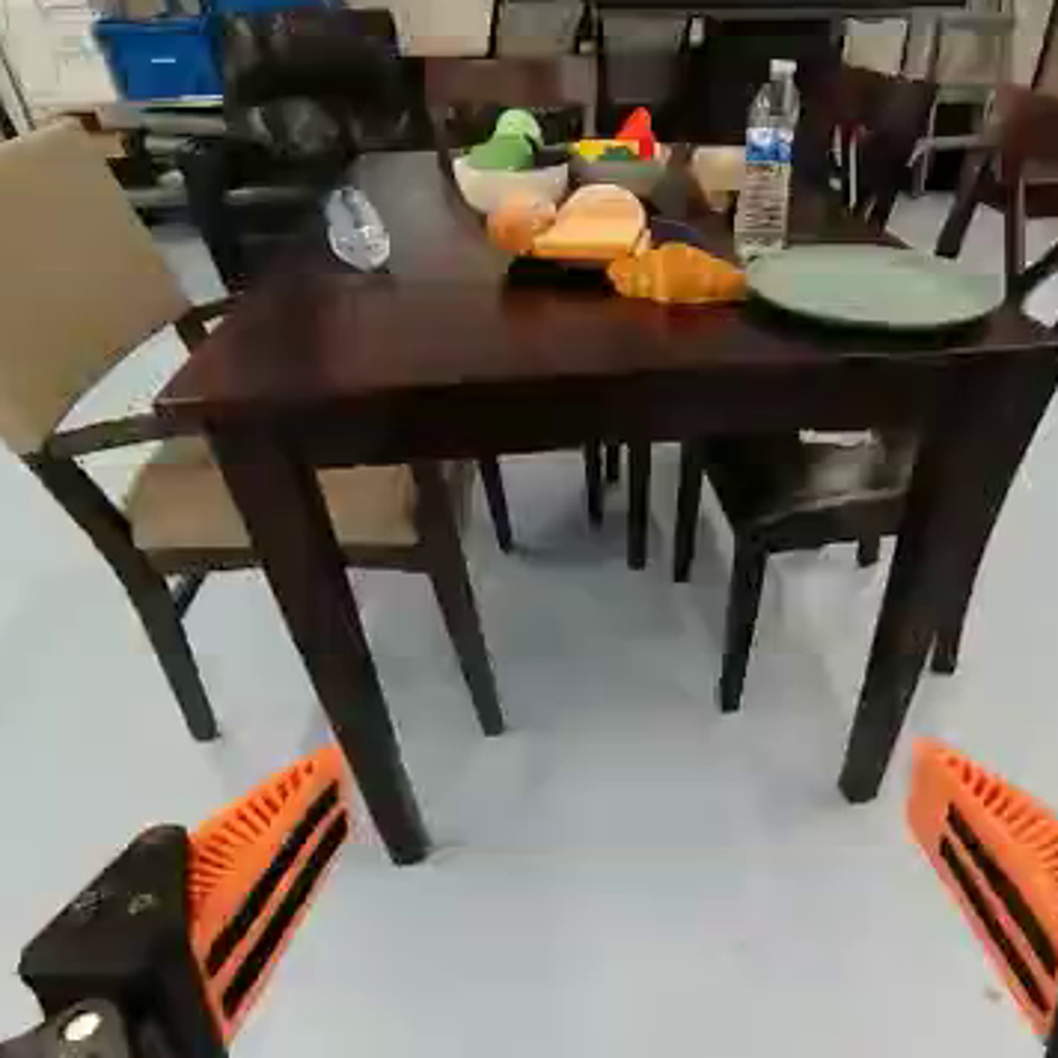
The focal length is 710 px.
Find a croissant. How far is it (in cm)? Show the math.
Pixel: (679, 274)
Edges: (610, 271), (741, 271)
Apparent size = 741 − 610 = 131 px
Real size ≈ 13.0 cm
Distance = focal length × real size / apparent size = 710 × 13.0 / 131 = 70.5 cm
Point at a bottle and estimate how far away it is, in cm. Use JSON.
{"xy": [777, 105], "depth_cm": 75.2}
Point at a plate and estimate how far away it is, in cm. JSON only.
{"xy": [884, 289], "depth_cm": 71.7}
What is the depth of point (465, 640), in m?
1.039
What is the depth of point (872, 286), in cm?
72.6
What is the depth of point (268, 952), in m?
0.140
